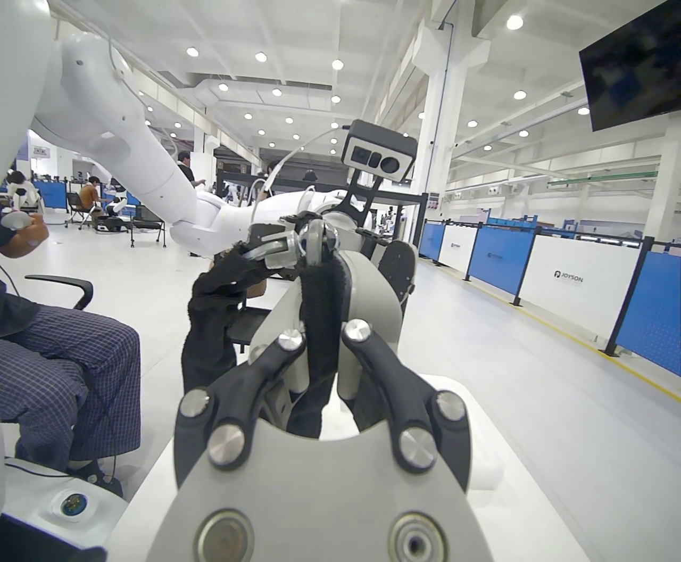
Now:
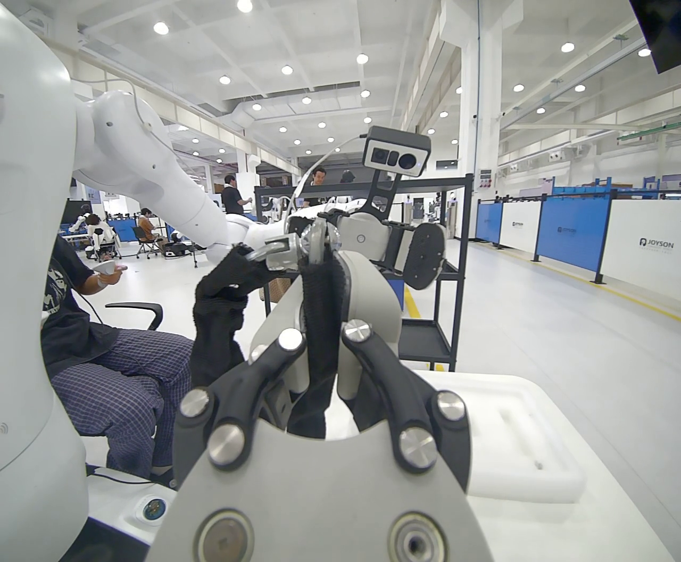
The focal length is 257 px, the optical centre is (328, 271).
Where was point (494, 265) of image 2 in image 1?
[431, 280]
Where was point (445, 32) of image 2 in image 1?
[417, 58]
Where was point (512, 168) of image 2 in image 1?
[456, 196]
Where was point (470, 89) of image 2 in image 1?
[431, 116]
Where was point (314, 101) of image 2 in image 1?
[284, 95]
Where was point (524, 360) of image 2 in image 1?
[451, 367]
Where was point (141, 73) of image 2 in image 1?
[97, 25]
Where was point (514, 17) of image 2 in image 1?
[479, 59]
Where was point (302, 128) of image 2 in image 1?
[269, 119]
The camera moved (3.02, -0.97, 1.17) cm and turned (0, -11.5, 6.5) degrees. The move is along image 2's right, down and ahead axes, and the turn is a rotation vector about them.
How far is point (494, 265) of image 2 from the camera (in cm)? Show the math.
Match in image 1: (431, 280)
Lens distortion: too large to triangulate
Estimated depth ≈ 381.9 cm
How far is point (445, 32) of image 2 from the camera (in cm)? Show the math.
Match in image 1: (417, 58)
Lens distortion: too large to triangulate
Estimated depth ≈ 359.6 cm
